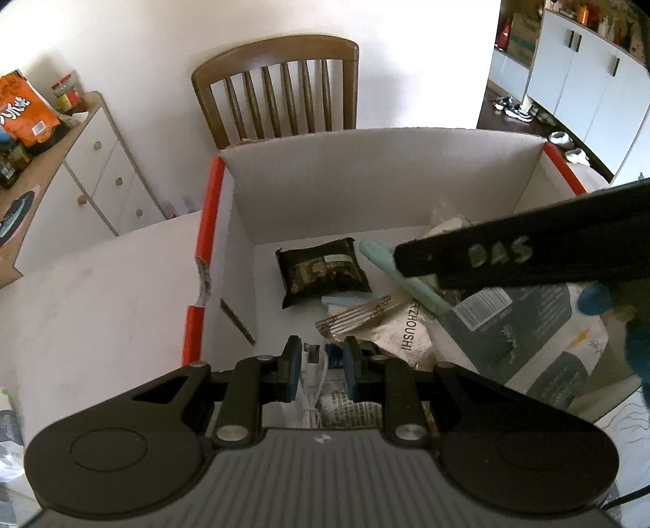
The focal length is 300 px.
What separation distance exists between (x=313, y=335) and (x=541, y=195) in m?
0.239

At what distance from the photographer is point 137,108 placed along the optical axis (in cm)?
68.3

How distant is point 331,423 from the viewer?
172 mm

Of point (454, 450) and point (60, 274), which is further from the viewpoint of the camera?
point (60, 274)

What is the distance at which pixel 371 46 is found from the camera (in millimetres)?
714

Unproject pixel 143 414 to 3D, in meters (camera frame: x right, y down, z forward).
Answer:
(-0.044, 0.036, 0.059)

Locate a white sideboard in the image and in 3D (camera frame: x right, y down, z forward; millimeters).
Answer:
(102, 171), at (-578, -260, 615)

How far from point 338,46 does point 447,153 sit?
0.666m

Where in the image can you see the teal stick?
(400, 278)

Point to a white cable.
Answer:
[315,390]

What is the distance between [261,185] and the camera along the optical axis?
223 millimetres

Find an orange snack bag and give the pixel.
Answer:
[24, 110]

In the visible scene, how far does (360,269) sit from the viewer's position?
0.238 metres

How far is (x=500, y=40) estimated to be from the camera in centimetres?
163.4

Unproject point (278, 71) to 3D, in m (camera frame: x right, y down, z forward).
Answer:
(-0.124, -0.564, 0.726)

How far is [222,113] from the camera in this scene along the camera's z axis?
0.765 m

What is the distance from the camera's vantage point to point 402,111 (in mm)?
937

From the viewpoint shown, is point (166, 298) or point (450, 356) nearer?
point (450, 356)

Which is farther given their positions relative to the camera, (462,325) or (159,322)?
(159,322)

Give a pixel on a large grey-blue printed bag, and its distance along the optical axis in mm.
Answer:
(528, 333), 128 mm

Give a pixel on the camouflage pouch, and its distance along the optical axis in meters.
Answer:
[321, 272], 0.228 meters

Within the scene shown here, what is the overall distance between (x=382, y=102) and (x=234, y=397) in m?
1.038

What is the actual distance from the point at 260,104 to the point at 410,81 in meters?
0.496
